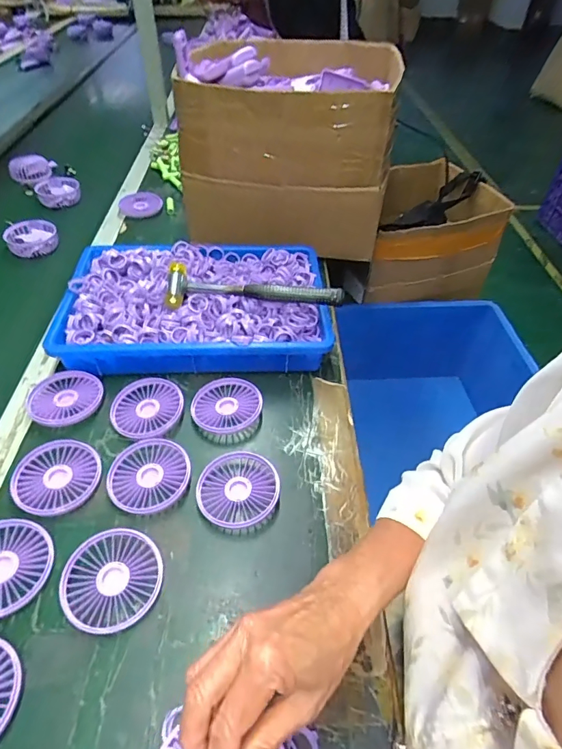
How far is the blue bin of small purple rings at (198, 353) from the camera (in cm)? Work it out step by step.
Opposite edges: (44, 334), (336, 338)
Physical size ≈ 42.9 cm
Size in pixels = √((336 - 44)² + (338 - 334)²) = 292 px
Focal length ≈ 440 px
Distance from the camera = focal length · physical size / size in pixels = 440 · 42.9 / 292 = 64.6 cm
